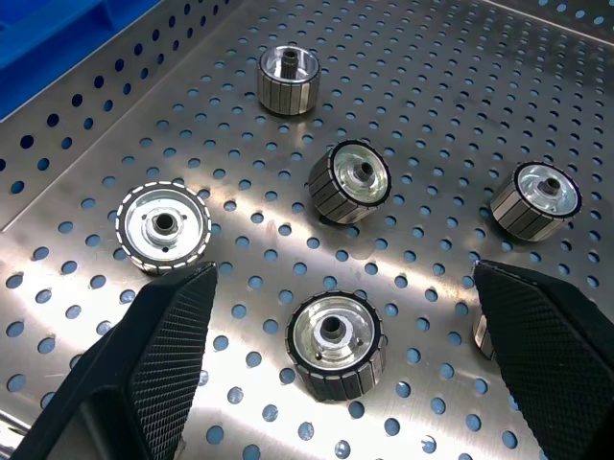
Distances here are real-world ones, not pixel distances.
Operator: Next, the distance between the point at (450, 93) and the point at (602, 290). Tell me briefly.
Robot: About 16.5 cm, straight-line.
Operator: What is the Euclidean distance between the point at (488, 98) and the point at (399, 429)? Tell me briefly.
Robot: 24.5 cm
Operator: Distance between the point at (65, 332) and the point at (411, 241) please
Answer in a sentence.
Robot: The distance is about 17.4 cm.
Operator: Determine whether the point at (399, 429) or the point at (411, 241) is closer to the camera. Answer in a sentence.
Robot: The point at (399, 429) is closer to the camera.
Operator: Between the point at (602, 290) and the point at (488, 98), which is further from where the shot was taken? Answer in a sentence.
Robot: It would be the point at (488, 98).
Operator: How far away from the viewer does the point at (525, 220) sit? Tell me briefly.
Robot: Depth: 20.2 cm.
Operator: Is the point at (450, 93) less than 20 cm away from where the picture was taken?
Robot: no
